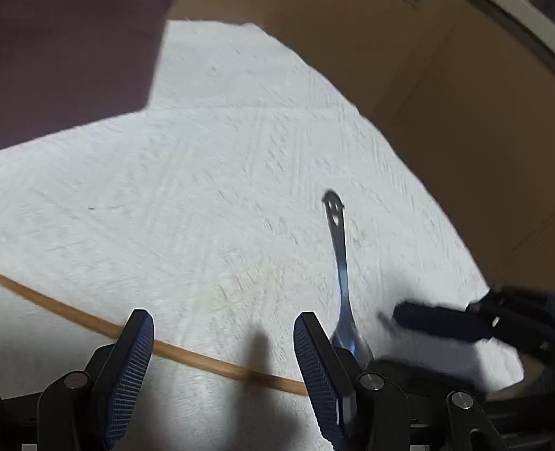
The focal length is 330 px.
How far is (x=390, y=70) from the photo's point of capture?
0.678 metres

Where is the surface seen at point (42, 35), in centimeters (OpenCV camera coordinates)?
(-10.6, -9.4, 10.4)

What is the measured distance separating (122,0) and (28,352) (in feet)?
0.564

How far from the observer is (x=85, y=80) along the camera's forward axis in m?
0.146

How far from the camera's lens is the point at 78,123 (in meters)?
0.169

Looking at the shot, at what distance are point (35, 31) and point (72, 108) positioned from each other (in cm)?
6.1

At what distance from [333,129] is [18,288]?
0.886ft

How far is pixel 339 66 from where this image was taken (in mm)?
579

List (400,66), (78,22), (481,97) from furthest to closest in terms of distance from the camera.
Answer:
1. (400,66)
2. (481,97)
3. (78,22)

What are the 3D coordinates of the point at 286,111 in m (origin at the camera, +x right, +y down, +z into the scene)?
(0.010, -0.100, 0.274)

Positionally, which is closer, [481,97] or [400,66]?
[481,97]

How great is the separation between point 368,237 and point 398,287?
0.040 m

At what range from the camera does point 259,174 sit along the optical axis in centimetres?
21.2

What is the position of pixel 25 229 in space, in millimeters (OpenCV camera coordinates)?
(-120, 1, 122)

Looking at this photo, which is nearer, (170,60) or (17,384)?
(17,384)

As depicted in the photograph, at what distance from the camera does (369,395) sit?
0.074 m

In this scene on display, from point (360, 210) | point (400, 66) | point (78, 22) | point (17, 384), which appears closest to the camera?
point (17, 384)

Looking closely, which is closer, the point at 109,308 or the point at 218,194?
the point at 109,308

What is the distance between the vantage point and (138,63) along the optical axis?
167mm

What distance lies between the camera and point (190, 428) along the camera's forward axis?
10.8 centimetres

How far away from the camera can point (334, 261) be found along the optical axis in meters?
0.194

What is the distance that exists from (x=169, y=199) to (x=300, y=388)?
0.119 m

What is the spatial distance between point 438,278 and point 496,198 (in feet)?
1.734
